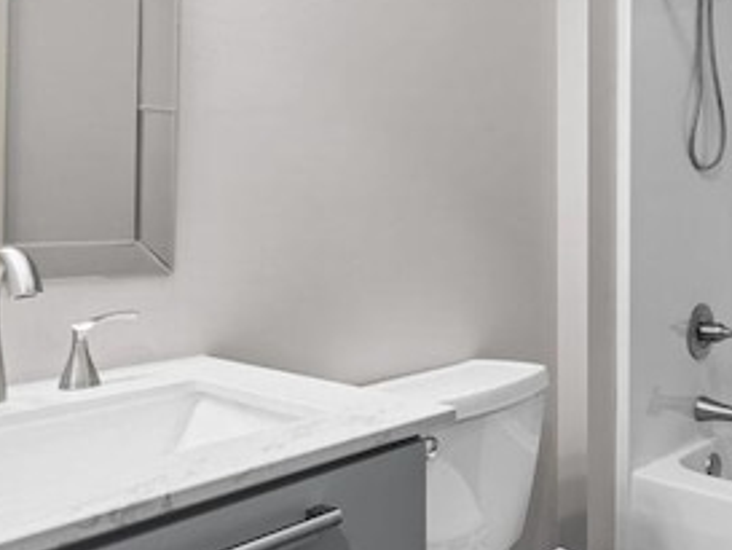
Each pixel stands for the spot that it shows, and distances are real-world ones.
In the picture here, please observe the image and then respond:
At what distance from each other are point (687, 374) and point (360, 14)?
4.50ft

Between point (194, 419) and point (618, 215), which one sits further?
point (618, 215)

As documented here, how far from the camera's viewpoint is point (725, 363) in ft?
7.91

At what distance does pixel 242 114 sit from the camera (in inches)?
58.6

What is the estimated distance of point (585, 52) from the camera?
1.98 meters

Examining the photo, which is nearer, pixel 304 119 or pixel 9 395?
pixel 9 395

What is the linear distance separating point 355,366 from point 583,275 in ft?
2.24

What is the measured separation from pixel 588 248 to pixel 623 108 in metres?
0.39

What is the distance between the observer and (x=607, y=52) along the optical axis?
2.03m

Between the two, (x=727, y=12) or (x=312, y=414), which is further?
(x=727, y=12)

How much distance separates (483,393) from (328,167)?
52 centimetres

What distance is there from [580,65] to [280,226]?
929 mm

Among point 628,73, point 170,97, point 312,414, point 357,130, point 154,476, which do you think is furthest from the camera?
point 628,73

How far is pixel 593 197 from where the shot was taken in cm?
202

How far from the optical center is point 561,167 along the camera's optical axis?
2.07 m

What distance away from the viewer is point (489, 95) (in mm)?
1889

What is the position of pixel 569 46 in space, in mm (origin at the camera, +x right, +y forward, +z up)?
(520, 2022, 586)

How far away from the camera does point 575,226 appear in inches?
80.2

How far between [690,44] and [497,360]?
112 centimetres

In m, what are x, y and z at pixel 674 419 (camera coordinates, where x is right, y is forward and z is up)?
(0.86, 2.19, -0.41)

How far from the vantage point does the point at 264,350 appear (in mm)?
1532

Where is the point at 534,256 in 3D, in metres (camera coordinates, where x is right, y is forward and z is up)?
(0.43, 2.03, 0.05)

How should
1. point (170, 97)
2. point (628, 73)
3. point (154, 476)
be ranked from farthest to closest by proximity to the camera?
point (628, 73), point (170, 97), point (154, 476)
